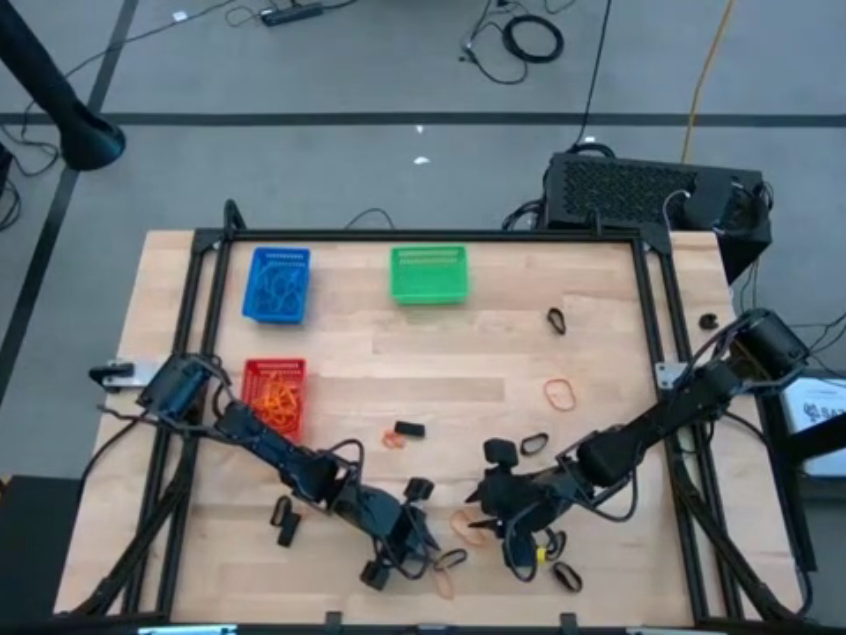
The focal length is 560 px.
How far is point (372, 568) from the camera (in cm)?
84.9
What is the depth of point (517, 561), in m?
0.783
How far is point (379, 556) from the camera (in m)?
0.868
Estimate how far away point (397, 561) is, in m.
0.865
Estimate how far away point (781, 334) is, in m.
0.655
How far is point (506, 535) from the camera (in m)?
0.822
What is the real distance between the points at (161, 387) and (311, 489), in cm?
26.0
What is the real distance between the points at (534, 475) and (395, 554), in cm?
25.1
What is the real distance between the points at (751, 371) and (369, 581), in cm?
60.6
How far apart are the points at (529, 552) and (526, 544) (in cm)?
1.3
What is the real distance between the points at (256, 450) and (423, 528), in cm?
28.1
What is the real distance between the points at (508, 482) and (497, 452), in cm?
6.7
